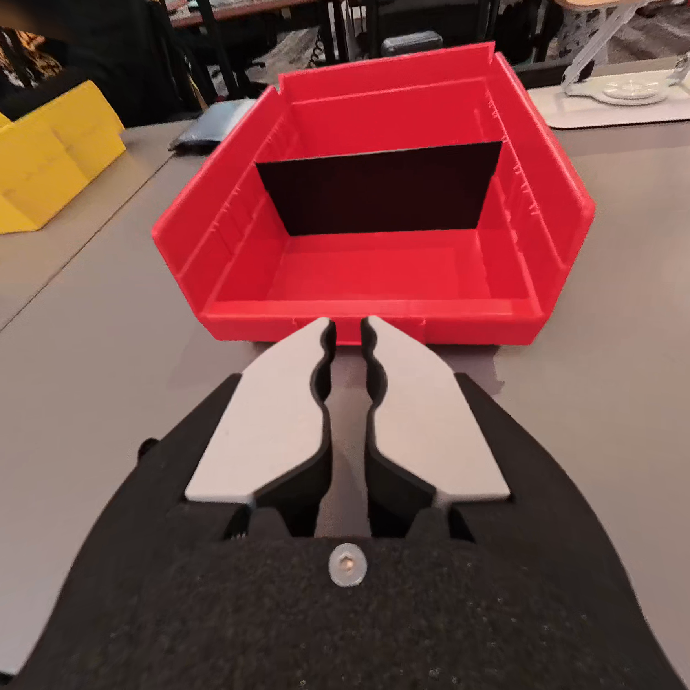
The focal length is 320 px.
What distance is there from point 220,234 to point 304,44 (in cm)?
469.4

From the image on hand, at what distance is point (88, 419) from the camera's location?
9.13 inches

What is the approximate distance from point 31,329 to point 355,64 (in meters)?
0.404

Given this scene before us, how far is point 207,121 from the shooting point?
539 mm

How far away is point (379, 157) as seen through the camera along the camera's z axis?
246 millimetres

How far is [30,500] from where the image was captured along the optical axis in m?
0.201

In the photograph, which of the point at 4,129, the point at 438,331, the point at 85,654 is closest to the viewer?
the point at 85,654

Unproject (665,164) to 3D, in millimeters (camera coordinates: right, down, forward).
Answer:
(325, -182, 310)

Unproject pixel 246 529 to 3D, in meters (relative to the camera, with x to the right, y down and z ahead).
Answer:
(-0.019, 0.037, 0.063)

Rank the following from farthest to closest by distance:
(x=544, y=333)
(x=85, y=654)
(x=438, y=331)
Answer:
(x=544, y=333) > (x=438, y=331) > (x=85, y=654)

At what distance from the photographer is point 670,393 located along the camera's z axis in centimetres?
17.8

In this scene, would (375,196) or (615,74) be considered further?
(615,74)

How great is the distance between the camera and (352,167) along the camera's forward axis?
0.841 feet

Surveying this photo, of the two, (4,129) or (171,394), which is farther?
(4,129)

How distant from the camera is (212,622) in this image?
44 millimetres

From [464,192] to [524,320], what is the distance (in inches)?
5.88

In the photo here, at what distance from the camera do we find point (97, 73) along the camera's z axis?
67.7 cm

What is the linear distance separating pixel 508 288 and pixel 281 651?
0.211 m

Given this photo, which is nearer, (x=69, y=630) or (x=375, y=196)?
(x=69, y=630)

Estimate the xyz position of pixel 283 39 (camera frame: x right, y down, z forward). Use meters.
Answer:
(-0.714, -3.605, 3.753)

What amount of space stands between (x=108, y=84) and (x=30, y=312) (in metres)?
0.672

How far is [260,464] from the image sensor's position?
6.9cm

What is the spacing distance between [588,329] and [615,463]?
0.092m
